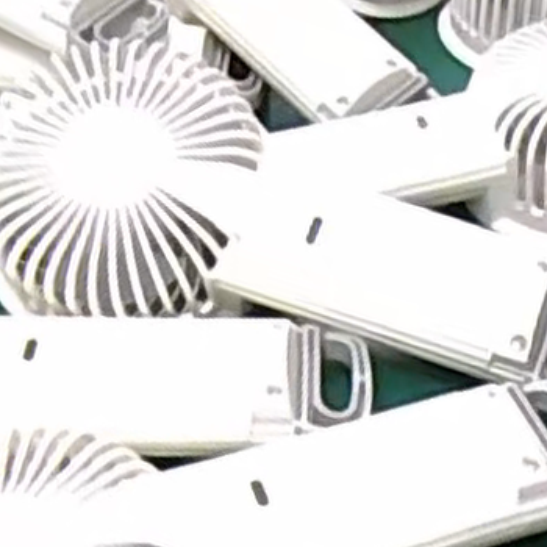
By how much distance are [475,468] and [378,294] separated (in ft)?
0.207

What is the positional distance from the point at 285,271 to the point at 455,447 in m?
0.072

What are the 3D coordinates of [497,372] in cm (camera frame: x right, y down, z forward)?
(5.9, 2.6, 31.3)

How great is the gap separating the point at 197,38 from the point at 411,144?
0.108 m

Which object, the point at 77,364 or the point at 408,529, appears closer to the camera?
the point at 408,529

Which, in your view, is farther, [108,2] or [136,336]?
[108,2]

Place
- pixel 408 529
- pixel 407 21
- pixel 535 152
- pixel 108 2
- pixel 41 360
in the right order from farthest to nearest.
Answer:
1. pixel 407 21
2. pixel 108 2
3. pixel 535 152
4. pixel 41 360
5. pixel 408 529

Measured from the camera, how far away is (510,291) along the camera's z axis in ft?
1.040

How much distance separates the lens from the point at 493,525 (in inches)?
10.44

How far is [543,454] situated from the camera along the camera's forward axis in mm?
272

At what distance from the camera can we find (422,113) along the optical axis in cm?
37.5

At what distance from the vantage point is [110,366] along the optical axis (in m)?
0.308

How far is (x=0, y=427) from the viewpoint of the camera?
29.5 cm

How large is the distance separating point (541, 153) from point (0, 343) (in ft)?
0.564

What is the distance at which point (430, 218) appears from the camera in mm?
330

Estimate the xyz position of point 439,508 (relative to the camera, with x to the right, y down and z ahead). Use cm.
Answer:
(3.7, 5.3, 26.7)

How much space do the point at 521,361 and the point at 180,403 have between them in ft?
0.293

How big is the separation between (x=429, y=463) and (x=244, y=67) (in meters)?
0.192

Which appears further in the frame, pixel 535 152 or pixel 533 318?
pixel 535 152

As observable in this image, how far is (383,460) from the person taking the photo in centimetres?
27.7

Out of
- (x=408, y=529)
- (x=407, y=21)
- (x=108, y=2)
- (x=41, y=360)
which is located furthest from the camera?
(x=407, y=21)

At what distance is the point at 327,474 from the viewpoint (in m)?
0.273

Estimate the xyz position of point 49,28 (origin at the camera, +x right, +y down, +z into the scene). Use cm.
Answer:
(-7.2, -7.9, 39.6)
